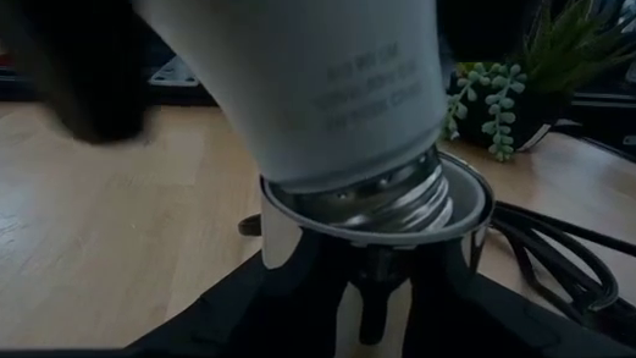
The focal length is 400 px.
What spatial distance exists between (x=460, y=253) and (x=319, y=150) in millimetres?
34

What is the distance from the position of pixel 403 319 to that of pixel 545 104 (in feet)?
1.108

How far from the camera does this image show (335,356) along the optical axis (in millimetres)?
77

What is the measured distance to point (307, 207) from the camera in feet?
0.244

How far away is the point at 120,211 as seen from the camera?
0.260 metres

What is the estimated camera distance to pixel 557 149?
1.370 feet

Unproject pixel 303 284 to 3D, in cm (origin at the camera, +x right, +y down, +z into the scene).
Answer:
(-0.3, 1.9, 7.2)

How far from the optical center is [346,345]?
7.7 centimetres

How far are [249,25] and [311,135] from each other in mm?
19

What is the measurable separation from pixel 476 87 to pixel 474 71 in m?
0.018

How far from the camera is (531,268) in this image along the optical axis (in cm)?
21.2

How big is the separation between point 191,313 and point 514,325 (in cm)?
5.5

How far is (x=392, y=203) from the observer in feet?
0.237

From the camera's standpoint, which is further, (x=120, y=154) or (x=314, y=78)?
(x=120, y=154)

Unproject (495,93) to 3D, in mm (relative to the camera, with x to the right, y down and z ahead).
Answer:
(154, -74, 349)

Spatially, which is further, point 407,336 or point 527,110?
point 527,110

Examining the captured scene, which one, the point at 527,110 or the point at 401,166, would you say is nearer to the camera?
the point at 401,166

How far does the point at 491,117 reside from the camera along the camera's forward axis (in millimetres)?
352

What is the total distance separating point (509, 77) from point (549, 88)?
0.034 m

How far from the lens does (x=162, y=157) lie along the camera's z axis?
1.139ft

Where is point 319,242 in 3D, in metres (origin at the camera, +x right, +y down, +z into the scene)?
(0.000, 0.012, 0.071)
